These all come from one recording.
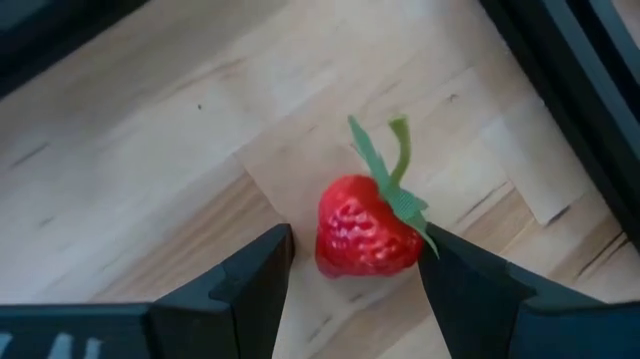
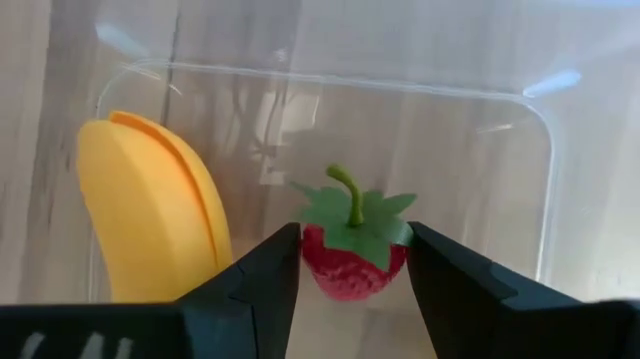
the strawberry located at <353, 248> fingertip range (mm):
18
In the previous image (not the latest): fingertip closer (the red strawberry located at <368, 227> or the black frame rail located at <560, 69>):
red strawberry
